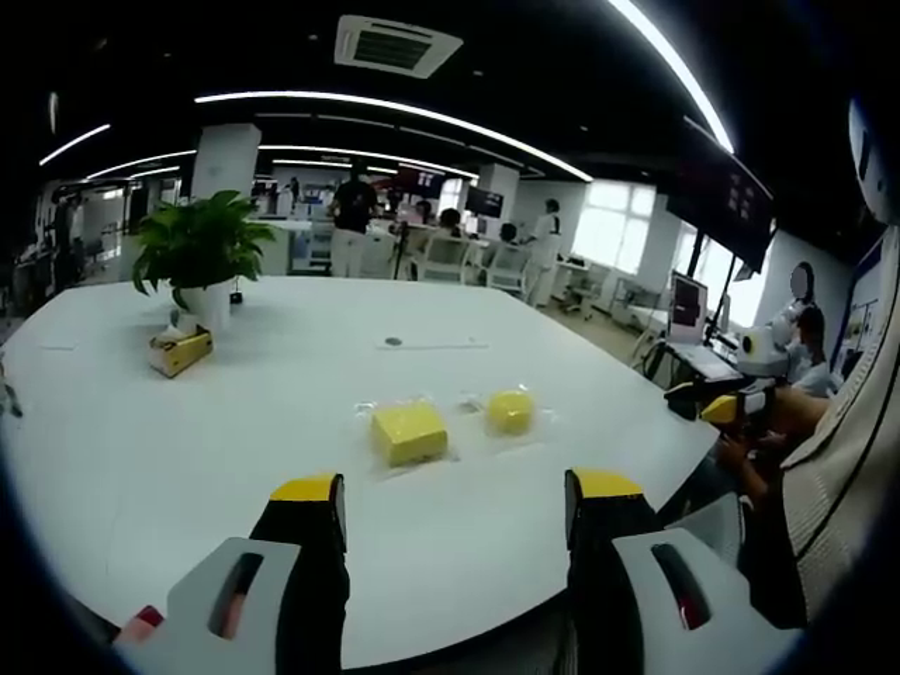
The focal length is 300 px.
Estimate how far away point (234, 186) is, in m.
3.756
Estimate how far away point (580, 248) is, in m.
5.565
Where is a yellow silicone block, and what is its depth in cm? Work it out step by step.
Location: (408, 432)
Edge pixels: (375, 440), (444, 425)
Apparent span = sqrt((444 - 375)^2 + (440 - 425)^2) = 71 px
Physical span ≈ 9.6 cm
Distance = focal length * physical span / apparent span = 300 * 9.6 / 71 = 40.6 cm
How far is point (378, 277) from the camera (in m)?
3.301
